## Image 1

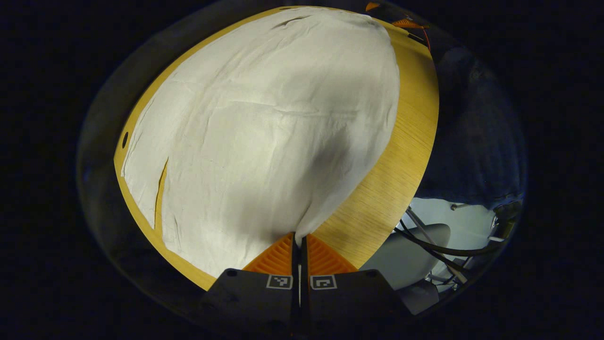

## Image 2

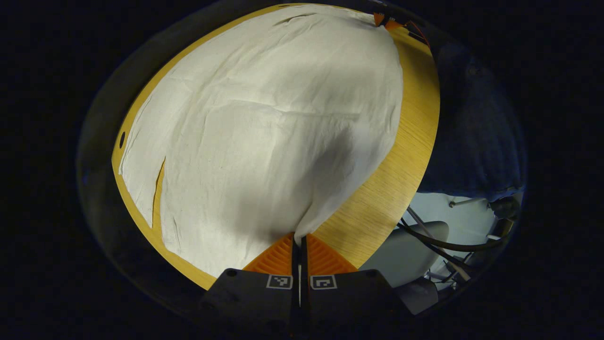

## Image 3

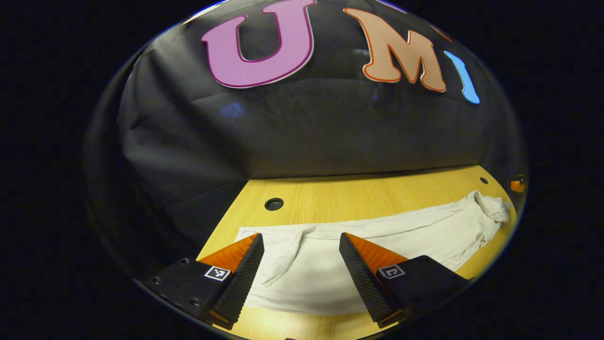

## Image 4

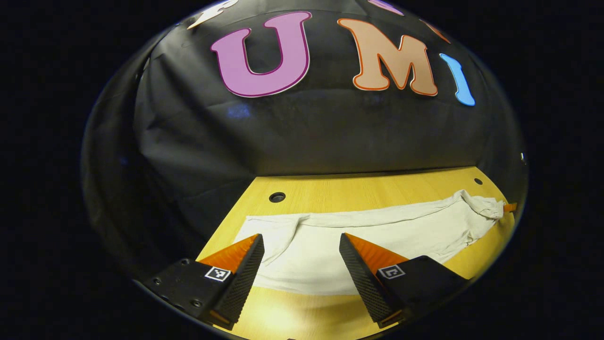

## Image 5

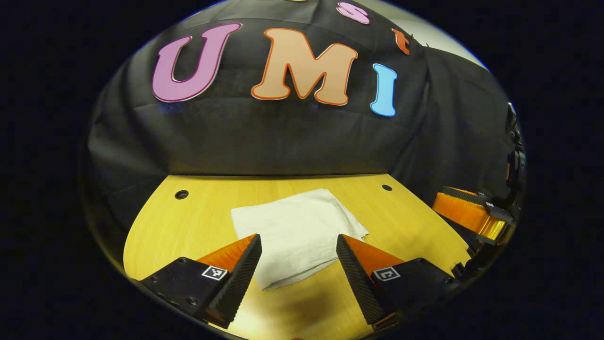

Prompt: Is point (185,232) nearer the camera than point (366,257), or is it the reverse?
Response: Point (366,257).

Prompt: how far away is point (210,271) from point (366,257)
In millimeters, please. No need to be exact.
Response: About 115 millimetres.

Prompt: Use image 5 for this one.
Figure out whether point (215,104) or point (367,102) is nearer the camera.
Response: Point (215,104).

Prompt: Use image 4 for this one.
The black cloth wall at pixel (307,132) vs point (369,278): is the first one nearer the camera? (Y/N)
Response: N.

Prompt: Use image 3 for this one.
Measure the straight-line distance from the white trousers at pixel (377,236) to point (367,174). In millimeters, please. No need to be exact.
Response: About 257 millimetres.

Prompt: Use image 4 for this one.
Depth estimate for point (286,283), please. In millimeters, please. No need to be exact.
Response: About 189 millimetres.

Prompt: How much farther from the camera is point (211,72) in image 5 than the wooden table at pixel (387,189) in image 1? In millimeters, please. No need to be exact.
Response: 136 millimetres.

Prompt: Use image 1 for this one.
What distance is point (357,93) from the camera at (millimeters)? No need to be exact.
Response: About 122 millimetres.

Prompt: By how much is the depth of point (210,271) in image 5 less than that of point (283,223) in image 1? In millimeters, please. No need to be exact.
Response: 69 millimetres.

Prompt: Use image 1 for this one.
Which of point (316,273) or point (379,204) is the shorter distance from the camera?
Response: Point (316,273).

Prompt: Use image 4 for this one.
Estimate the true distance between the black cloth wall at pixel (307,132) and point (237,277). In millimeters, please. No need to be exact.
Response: About 376 millimetres.

